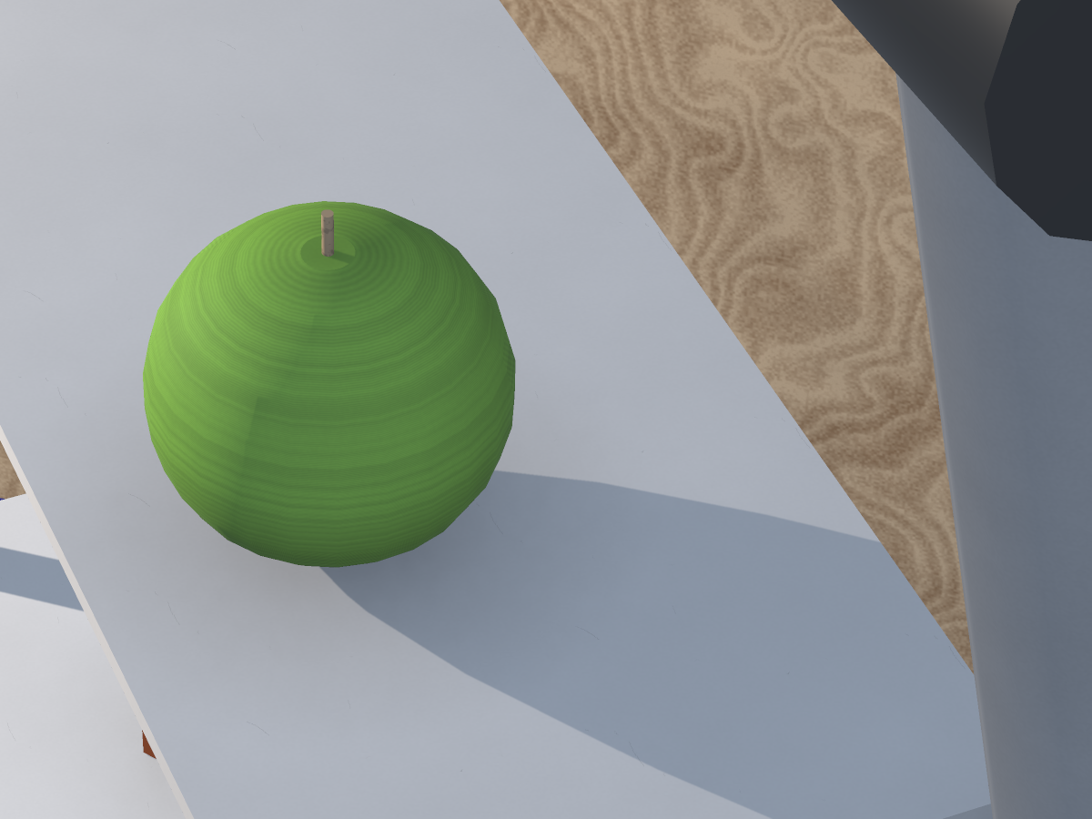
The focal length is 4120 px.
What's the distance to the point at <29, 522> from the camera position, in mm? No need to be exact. 1131 millimetres
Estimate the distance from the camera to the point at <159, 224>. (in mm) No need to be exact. 951 millimetres
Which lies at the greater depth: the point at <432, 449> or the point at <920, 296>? The point at <920, 296>
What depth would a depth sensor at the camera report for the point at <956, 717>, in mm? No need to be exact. 839 millimetres
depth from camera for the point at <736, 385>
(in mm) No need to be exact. 913 millimetres
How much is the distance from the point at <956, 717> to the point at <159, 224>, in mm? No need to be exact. 231 millimetres
